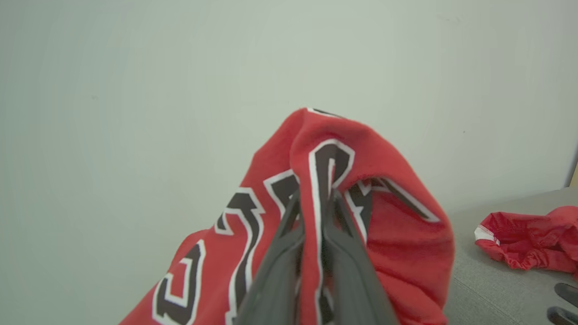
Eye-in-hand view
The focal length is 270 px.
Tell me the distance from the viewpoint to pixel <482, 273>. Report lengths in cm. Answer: About 44.6 cm.
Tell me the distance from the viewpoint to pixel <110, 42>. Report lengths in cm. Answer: About 43.7 cm.
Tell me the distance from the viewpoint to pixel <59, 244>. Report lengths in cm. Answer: About 48.3 cm.
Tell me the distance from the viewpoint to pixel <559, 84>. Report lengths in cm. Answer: About 89.3 cm.
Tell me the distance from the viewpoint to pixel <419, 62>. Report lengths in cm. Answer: About 65.0 cm.
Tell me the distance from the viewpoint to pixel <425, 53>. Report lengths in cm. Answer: About 64.8 cm.
